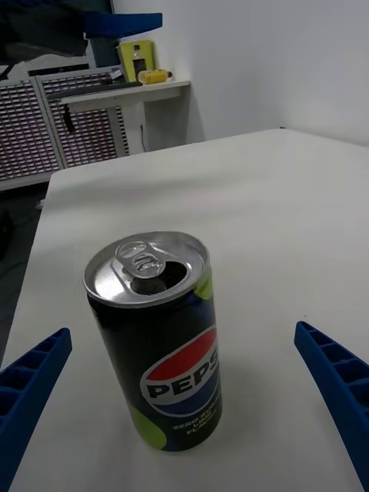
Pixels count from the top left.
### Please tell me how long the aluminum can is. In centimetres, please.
around 11.2 centimetres

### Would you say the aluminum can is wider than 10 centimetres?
no

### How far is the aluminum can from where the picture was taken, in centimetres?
around 11.3 centimetres

